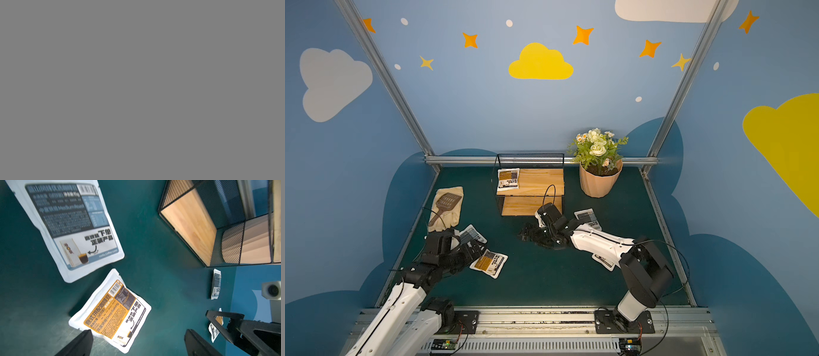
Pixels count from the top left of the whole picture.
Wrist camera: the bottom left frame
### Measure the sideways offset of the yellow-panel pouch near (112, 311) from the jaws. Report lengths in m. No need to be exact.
0.04 meters left.

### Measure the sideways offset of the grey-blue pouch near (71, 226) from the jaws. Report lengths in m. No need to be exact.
0.09 meters left.

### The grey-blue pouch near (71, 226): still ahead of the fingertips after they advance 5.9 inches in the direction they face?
No.

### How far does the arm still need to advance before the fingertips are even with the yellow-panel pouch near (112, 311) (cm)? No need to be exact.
Approximately 6 centimeters.

